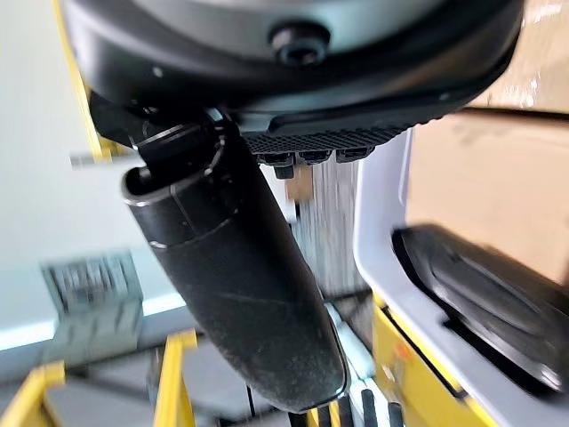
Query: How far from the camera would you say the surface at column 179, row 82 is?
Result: 2.0 inches
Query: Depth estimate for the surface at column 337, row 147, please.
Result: 3.6 inches
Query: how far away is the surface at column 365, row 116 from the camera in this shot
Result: 2.4 inches
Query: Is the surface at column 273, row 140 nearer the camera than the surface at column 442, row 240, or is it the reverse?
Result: the surface at column 273, row 140
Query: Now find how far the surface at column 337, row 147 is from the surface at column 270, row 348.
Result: 2.7 inches
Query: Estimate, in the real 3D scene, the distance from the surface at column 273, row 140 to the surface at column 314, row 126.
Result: 0.6 inches
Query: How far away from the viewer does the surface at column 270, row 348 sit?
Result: 3.2 inches
